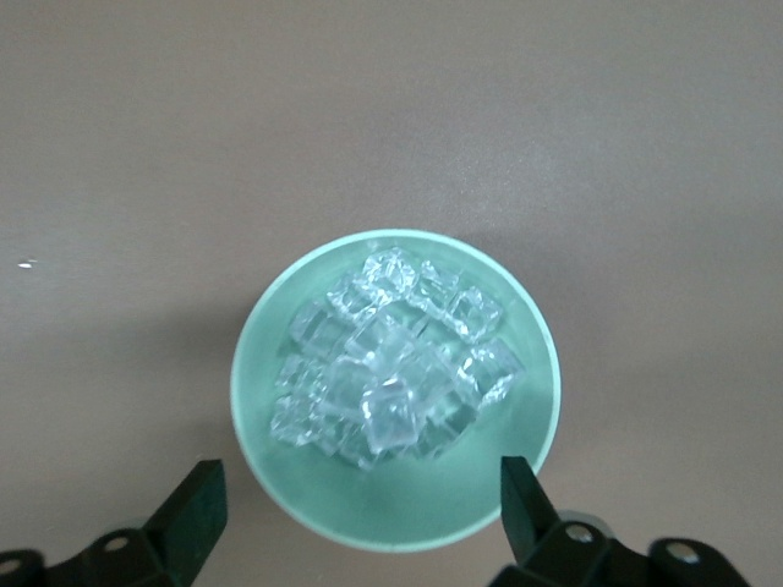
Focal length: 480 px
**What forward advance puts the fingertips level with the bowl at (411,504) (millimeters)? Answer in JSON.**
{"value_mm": 44}

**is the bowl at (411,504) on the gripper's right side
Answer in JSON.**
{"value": true}

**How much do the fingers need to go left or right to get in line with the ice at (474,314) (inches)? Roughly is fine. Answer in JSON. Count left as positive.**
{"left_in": -2}

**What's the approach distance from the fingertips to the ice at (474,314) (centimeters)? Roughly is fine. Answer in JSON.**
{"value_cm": 5}

